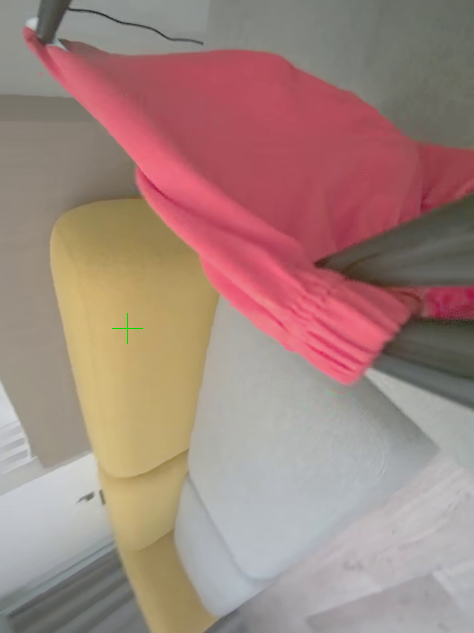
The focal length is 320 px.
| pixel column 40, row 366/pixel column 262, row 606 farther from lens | pixel column 262, row 606 |
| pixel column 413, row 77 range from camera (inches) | 12.3 |
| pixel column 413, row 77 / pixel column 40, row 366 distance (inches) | 50.9 |
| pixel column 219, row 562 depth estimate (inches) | 58.0 |
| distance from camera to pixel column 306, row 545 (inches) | 34.8 |
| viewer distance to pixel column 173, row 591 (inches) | 84.4 |
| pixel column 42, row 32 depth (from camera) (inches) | 8.1 |
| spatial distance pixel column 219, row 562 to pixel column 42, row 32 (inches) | 71.7 |
